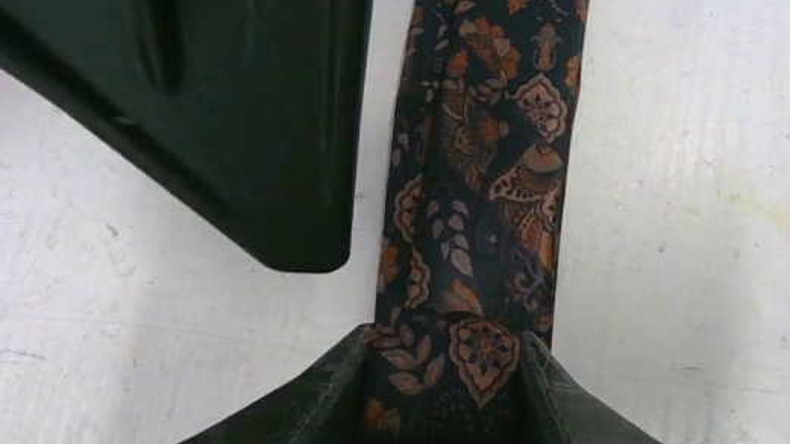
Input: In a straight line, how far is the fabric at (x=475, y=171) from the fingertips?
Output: 43 mm
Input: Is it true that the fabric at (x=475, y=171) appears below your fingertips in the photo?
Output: no
